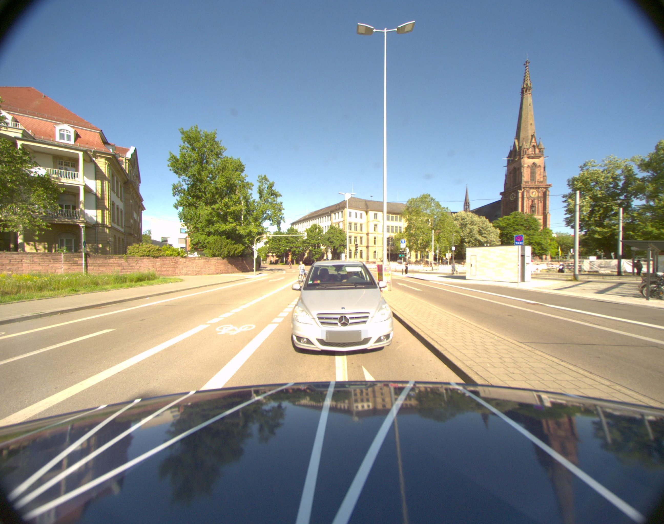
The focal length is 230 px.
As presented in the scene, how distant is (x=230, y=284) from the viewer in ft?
62.6

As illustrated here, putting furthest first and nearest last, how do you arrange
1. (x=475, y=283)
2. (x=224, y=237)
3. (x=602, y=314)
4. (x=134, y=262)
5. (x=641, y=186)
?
(x=641, y=186), (x=224, y=237), (x=134, y=262), (x=475, y=283), (x=602, y=314)

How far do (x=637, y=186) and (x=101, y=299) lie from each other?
209 ft

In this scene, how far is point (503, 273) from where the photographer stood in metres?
17.8

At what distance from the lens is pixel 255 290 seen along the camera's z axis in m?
15.0

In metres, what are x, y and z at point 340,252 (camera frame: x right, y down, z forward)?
(2.04, -3.63, 71.56)

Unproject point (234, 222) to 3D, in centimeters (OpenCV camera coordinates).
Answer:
(-1388, -595, 3275)

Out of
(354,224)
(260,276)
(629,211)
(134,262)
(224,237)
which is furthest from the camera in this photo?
(354,224)

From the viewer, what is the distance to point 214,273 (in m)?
29.9

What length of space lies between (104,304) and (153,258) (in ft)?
54.9

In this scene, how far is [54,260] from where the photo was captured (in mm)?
18973

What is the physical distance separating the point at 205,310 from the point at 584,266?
4624 centimetres

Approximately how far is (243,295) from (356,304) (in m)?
9.77

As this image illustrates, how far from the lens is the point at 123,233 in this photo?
37.6 meters

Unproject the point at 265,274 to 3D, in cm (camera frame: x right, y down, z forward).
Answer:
(-958, 143, 3287)

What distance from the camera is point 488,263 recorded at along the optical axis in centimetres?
1870

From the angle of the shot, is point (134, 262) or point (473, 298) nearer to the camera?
point (473, 298)

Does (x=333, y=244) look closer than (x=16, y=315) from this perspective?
No

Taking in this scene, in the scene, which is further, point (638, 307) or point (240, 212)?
point (240, 212)

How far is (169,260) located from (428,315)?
2750 centimetres

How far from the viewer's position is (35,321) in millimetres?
7310

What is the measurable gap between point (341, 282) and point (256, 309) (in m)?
3.88

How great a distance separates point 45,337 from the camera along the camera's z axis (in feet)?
19.0
